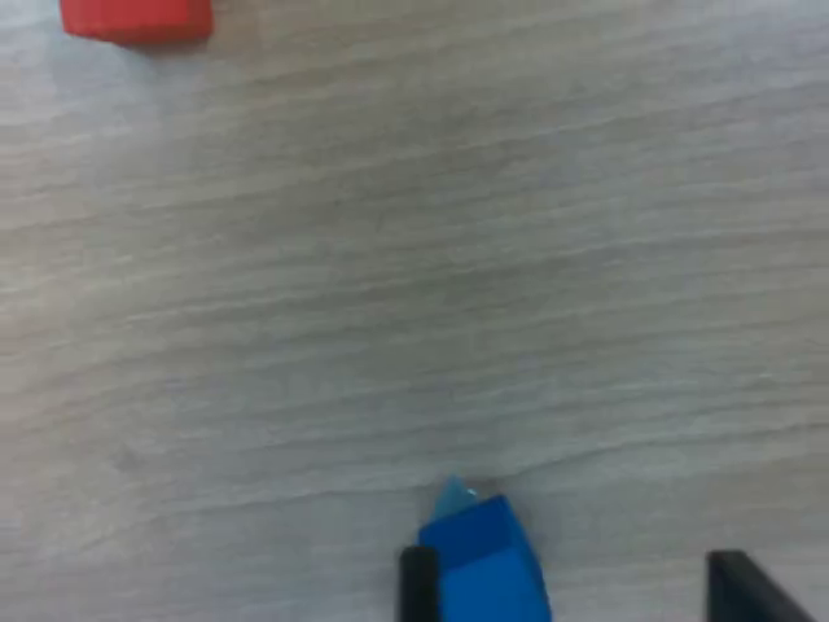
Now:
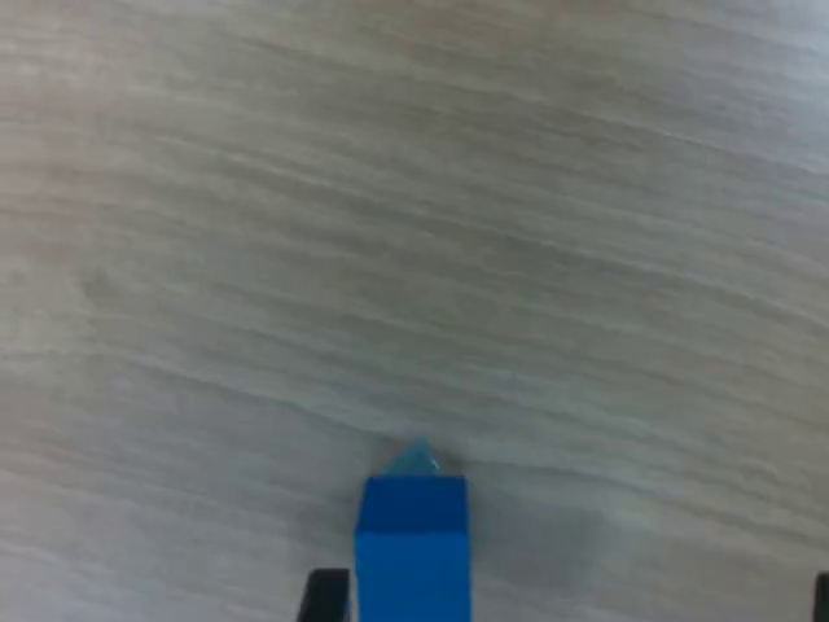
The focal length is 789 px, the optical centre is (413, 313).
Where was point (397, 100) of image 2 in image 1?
[305, 205]
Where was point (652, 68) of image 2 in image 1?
[504, 86]
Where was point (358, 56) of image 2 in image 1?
[257, 183]
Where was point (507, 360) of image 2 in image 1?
[496, 379]
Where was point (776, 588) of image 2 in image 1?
[825, 478]
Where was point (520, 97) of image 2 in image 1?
[405, 158]
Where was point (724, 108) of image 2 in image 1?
[582, 92]
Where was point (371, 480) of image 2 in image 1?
[422, 528]
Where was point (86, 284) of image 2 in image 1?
[119, 463]
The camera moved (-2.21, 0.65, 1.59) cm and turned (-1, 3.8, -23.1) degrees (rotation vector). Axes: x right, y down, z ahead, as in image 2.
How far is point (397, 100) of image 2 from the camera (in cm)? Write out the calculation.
Same point in image 1: (305, 205)
Lens distortion: small
Corrected for the turn = (305, 205) rotated by (1, -3.8, 23.1) degrees = (307, 146)
Shift in x = 307 - 397 = -90 px
Pixels from centre = 307 - 413 = -106 px
Depth = (focal length × move right - pixels from centre × move ahead) / shift = (789 × (-2.21) - (-106) × 1.59) / (-90) = (-1743.69 - (-168.54)) / (-90) = -1575.15 / (-90) = 17.5 cm
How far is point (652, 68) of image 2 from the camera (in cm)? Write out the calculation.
Same point in image 1: (504, 86)
Lens distortion: small
Corrected for the turn = (504, 86) rotated by (1, -3.8, 23.1) degrees = (537, 117)
Shift in x = 537 - 652 = -115 px
Pixels from centre = 537 - 413 = 124 px
Depth = (focal length × move right - pixels from centre × move ahead) / shift = (789 × (-2.21) - 124 × 1.59) / (-115) = (-1743.69 - 197.16) / (-115) = -1940.85 / (-115) = 16.9 cm
